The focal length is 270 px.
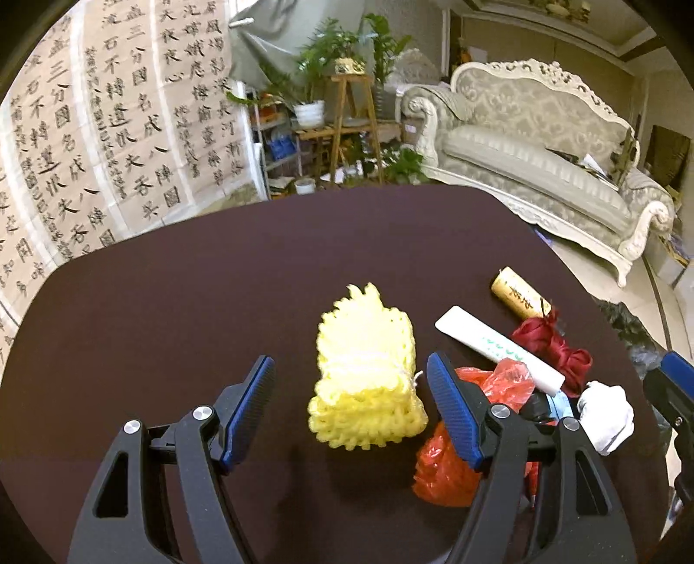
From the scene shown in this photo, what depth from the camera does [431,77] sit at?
8.623ft

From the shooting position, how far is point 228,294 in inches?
7.68

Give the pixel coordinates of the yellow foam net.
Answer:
(368, 368)

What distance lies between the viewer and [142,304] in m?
0.19

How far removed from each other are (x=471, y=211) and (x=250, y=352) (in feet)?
0.90

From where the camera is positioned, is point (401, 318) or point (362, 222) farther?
point (362, 222)

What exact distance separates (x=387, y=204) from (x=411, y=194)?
43 mm

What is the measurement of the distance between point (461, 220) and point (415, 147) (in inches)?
60.20

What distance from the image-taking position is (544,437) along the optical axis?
5.9 centimetres

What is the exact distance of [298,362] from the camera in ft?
0.51

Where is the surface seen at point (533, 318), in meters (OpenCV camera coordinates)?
(0.113, 0.016, 0.137)

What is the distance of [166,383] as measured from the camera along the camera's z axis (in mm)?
140

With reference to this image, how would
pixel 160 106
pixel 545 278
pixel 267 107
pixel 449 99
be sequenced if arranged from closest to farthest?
pixel 545 278, pixel 160 106, pixel 267 107, pixel 449 99

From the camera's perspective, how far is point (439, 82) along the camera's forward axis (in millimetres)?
2758

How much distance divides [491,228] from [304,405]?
255 mm

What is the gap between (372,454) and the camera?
0.12m

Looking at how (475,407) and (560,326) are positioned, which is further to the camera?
(560,326)

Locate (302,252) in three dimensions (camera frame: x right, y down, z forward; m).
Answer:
(-0.042, -0.035, 0.227)
